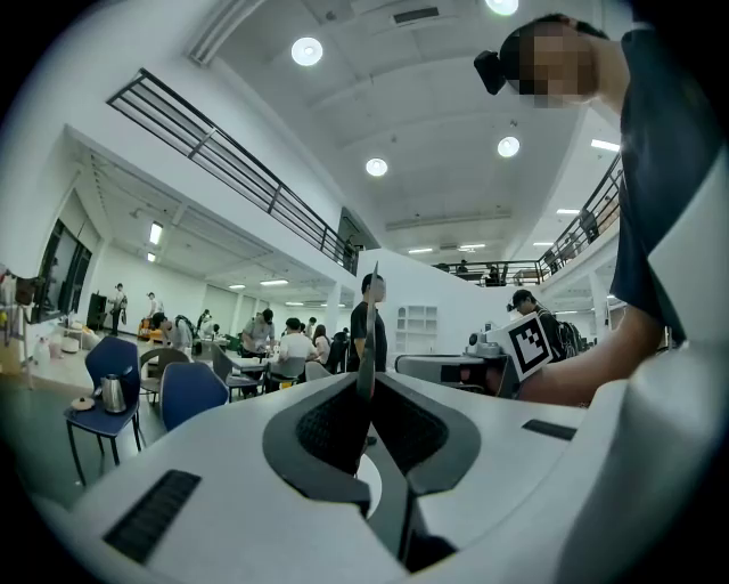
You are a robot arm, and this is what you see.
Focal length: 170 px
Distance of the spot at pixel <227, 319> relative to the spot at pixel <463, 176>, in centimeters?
about 1077.1 cm
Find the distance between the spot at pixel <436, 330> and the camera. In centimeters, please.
about 395.3 cm
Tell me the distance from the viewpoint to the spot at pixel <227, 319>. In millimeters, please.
about 6323 mm
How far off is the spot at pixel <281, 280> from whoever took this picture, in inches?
about 193.5 in
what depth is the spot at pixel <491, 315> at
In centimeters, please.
about 371.8 cm
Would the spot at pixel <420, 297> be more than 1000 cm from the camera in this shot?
no
